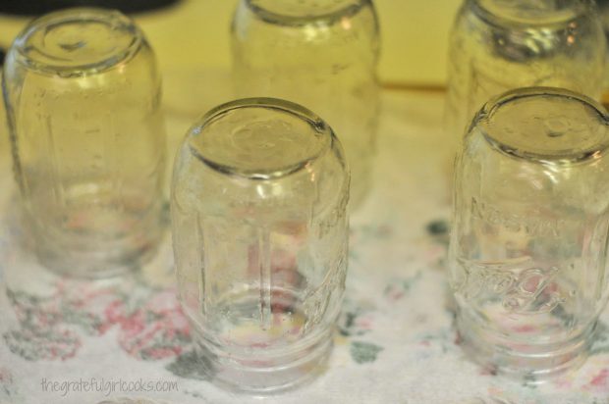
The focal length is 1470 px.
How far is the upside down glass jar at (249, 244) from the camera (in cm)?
68.2
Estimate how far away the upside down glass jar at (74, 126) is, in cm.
75.1
